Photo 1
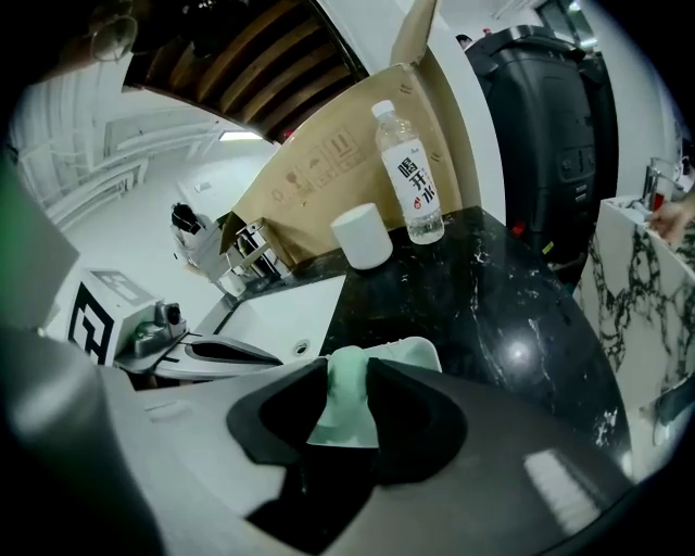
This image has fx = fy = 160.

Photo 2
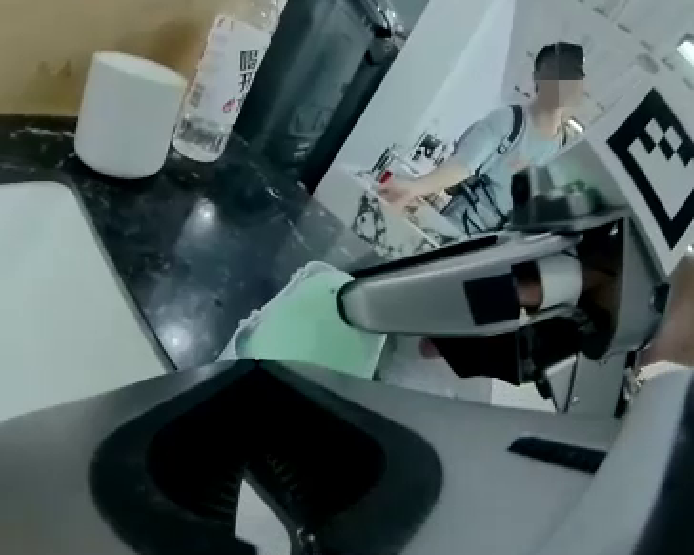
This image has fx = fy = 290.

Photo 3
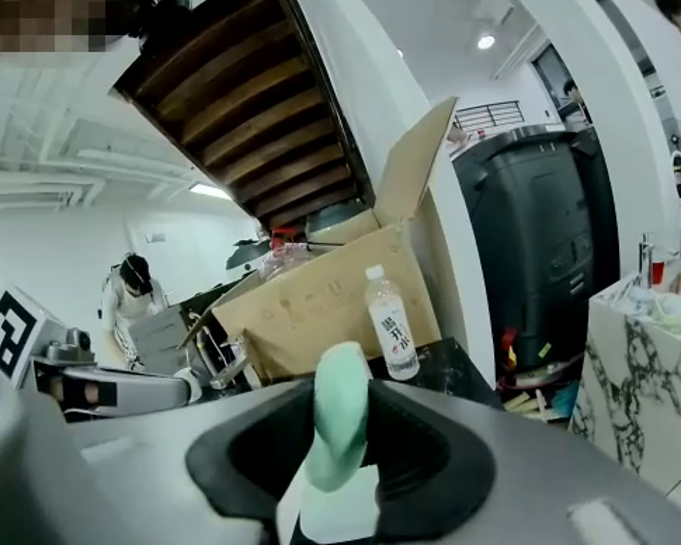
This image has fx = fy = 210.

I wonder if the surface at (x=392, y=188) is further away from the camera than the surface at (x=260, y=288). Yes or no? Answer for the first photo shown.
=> no
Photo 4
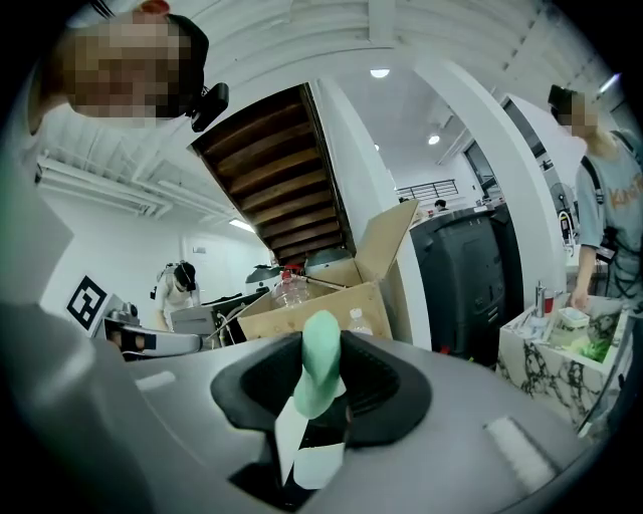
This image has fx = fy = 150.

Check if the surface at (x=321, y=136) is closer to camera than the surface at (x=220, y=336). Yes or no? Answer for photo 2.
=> no
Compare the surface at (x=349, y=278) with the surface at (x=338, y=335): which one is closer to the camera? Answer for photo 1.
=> the surface at (x=338, y=335)
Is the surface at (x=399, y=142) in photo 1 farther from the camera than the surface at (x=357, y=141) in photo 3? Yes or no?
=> no
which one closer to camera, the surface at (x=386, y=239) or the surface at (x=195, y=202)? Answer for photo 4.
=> the surface at (x=386, y=239)
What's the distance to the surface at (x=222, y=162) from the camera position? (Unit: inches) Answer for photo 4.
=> 55.4 inches
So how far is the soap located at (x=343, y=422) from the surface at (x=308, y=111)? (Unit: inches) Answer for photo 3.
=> 76.9 inches
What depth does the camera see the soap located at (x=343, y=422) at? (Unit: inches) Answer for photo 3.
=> 3.7 inches
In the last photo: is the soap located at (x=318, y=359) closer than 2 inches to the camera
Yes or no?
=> no
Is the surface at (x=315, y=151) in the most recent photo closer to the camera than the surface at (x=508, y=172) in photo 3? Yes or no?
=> no
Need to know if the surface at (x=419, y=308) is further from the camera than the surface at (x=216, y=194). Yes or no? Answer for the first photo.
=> no
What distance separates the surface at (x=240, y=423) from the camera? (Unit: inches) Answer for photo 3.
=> 2.4 inches
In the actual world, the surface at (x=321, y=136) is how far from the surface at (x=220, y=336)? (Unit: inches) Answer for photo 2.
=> 47.7 inches
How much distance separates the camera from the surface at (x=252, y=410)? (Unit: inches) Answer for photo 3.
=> 2.8 inches
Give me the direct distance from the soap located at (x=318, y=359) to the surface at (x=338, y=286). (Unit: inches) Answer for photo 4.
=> 23.4 inches
